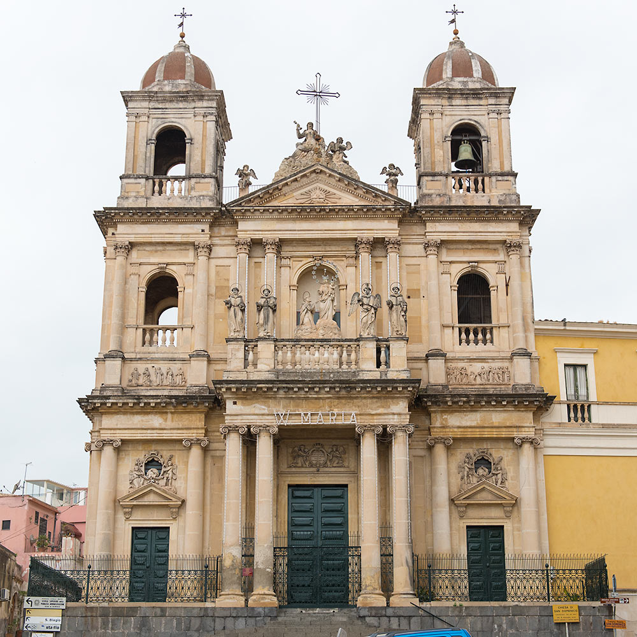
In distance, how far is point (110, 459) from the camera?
29516mm

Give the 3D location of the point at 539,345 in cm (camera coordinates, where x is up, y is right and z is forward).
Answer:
(-86, 699, 3128)

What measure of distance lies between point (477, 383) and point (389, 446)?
361 cm

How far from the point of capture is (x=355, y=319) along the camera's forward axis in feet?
102

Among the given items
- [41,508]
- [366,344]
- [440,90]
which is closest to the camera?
[366,344]

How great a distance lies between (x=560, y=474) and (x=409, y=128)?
13642 mm

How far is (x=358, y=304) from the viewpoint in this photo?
94.4ft

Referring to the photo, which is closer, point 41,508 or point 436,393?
point 436,393

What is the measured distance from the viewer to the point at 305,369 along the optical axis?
28.1 m

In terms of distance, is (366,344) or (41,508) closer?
(366,344)

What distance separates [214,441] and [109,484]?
3.36 metres

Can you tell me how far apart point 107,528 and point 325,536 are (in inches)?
250

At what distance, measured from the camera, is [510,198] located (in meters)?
32.2

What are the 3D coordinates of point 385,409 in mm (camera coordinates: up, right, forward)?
(-2571, 1872, 27797)

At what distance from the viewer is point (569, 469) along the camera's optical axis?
30.1m

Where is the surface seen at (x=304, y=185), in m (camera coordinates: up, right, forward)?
(4.31, -0.46, 31.91)

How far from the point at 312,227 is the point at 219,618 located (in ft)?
40.8

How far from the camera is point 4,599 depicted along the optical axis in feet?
91.7

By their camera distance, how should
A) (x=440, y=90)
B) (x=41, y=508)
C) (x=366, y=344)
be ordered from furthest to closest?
1. (x=41, y=508)
2. (x=440, y=90)
3. (x=366, y=344)

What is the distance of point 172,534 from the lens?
29141mm

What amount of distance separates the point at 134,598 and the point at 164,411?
5.49 metres

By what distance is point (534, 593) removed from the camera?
27.0m
